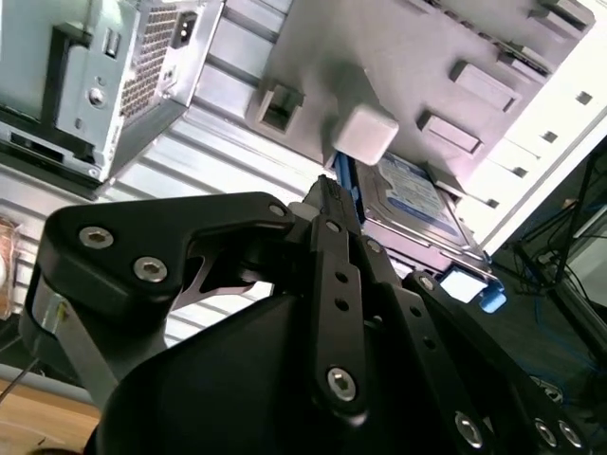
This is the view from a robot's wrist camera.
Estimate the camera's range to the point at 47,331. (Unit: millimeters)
83 mm
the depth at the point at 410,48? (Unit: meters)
0.305 m
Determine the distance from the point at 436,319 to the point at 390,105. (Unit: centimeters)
25.7 cm
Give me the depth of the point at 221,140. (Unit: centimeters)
36.0 cm
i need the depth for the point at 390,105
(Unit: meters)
0.328 m
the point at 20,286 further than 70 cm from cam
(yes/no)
no
